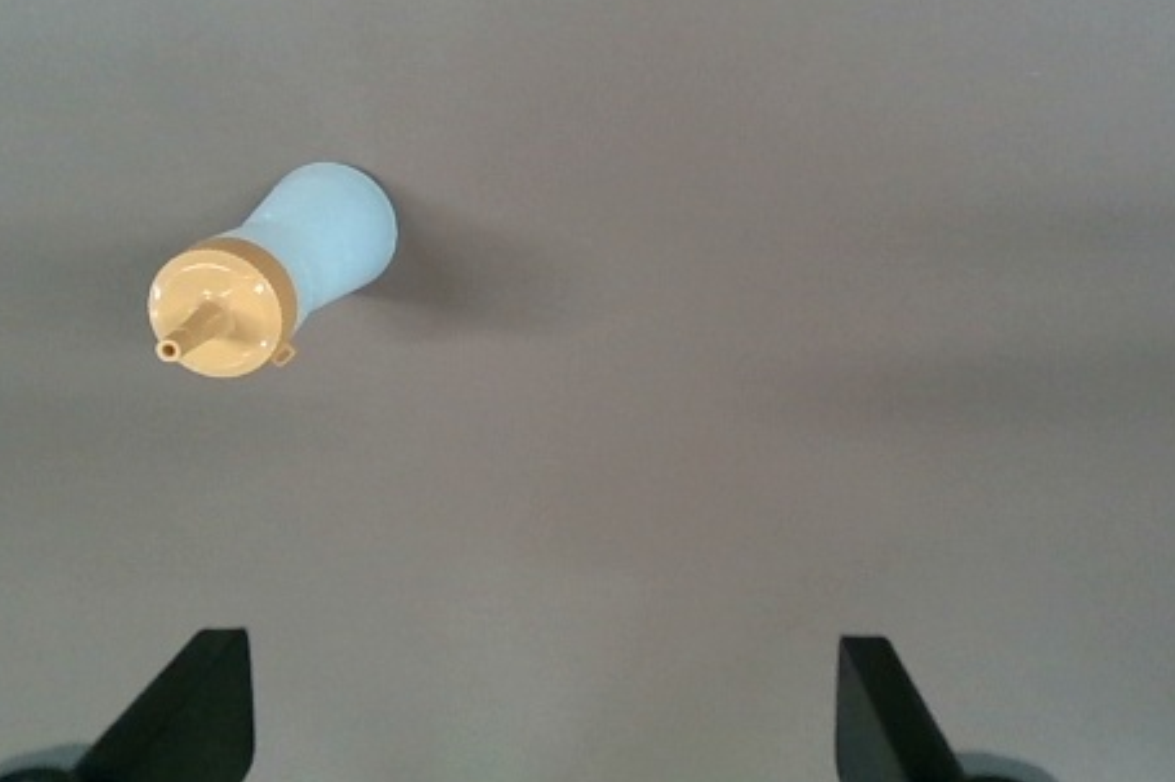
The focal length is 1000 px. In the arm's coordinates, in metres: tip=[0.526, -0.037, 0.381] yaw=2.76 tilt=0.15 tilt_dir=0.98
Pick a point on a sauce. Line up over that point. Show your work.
Sauce: at (280, 282)
Going straight down, the gripper lands at: (612, 217)
Offset right in the image ≈ -0.125 m
Offset up in the image ≈ 0.005 m, ignoring height (the point only appears below the landing spot because of the viewpoint)
Image right, in the arm's axes = (cos(yaw), sin(yaw)) = (cos(2.76), sin(2.76)) = (-0.928, 0.372)
Image up, in the arm's axes = (-sin(yaw), cos(yaw)) = (-0.372, -0.928)
Move = offset right × image right + offset up × image up = -0.125 × (-0.928, 0.372) + 0.005 × (-0.372, -0.928) = (0.114, -0.051) m
Goal = tip + move = (0.526, -0.037) + (0.114, -0.051) = (0.640, -0.088) m
Length of the move = √(0.114² + (-0.051)²) = 0.125 m
Lined up before the move (within 0.02 m)? 0.125 ≥ 0.02, so no
